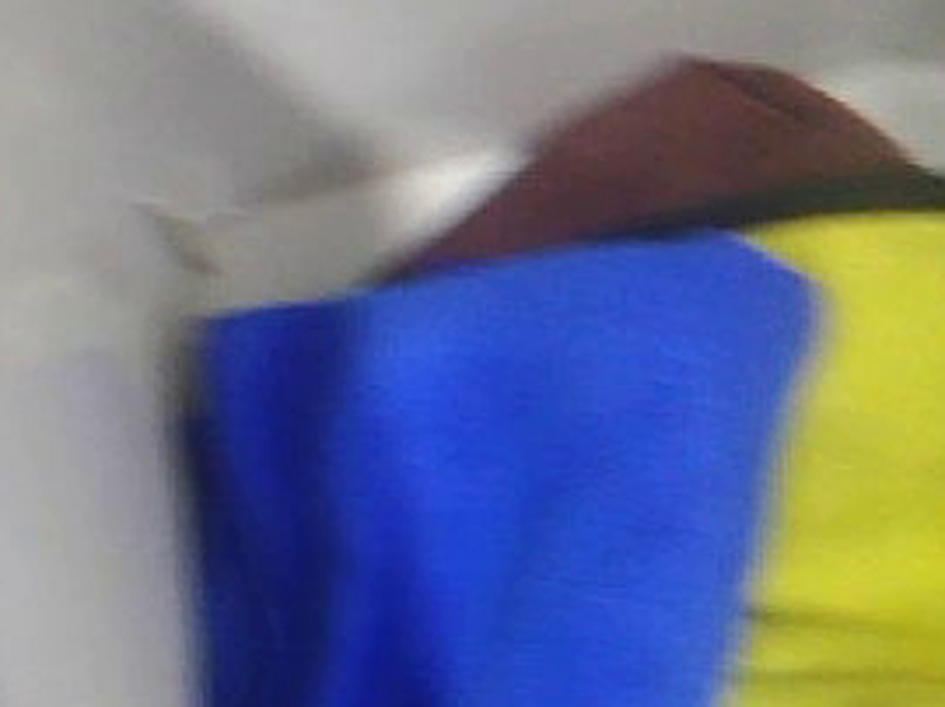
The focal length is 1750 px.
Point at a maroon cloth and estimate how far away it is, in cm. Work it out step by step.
Position in the image: (705, 131)
Edge pixels: (619, 96), (648, 219)
Apparent span = √((648 - 619)² + (219 - 96)²) = 126 px
Physical span ≈ 3.2 cm
Distance from the camera = focal length · physical span / apparent span = 1750 · 3.2 / 126 = 44.4 cm
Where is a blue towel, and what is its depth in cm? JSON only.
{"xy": [484, 477], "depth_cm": 34.0}
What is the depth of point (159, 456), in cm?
39.6
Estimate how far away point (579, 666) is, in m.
0.33
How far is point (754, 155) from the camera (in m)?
0.43
